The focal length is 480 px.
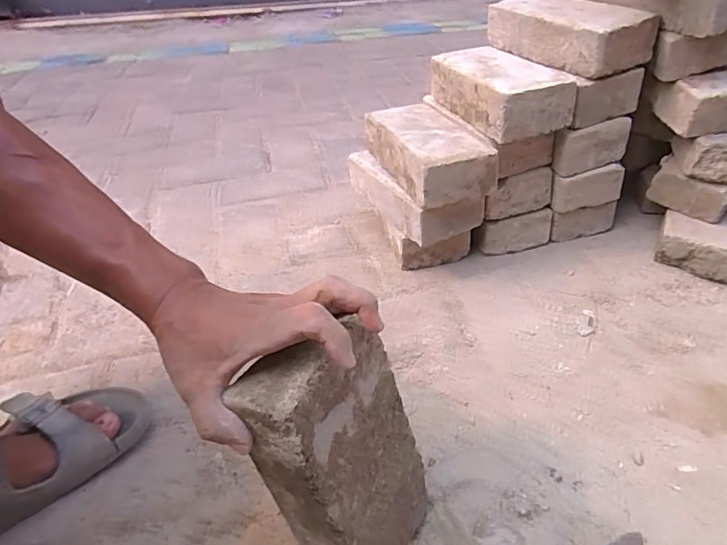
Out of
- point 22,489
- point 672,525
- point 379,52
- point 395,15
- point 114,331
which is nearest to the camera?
point 672,525

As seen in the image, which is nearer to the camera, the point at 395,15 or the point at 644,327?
the point at 644,327

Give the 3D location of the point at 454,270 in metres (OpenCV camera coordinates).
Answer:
(0.133, -0.004, 0.679)

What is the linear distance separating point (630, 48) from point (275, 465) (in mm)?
583

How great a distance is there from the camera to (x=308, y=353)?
32.8 centimetres

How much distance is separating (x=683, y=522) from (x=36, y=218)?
1.815ft

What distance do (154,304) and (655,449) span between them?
0.468 meters

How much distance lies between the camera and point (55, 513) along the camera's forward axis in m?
0.482

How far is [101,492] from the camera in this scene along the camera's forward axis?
0.494m

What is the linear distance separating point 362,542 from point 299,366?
0.144 metres

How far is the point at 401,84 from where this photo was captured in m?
1.260

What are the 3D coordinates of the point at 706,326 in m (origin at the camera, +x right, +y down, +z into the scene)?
(0.431, 0.068, 0.561)

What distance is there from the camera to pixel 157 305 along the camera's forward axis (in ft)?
1.094

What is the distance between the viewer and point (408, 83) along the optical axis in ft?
4.182

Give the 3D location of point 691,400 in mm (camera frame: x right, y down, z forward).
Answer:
(352, 137, 484)

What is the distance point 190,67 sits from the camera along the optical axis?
5.153 ft

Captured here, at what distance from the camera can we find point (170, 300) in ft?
1.093

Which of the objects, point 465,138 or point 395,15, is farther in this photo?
point 395,15

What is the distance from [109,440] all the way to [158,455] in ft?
0.159

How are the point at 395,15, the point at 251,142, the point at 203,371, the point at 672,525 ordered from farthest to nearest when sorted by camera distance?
the point at 395,15, the point at 251,142, the point at 672,525, the point at 203,371

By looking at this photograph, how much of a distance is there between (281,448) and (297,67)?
4.662 feet

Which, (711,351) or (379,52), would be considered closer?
(711,351)

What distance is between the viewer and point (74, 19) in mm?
2010
